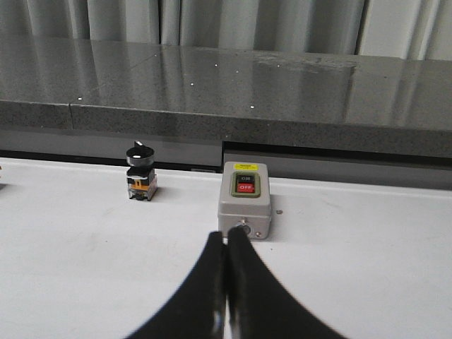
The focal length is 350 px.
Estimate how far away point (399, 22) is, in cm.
98.7
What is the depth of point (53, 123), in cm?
52.1
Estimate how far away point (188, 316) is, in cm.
6.7
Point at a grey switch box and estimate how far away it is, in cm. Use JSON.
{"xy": [244, 204], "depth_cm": 37.6}
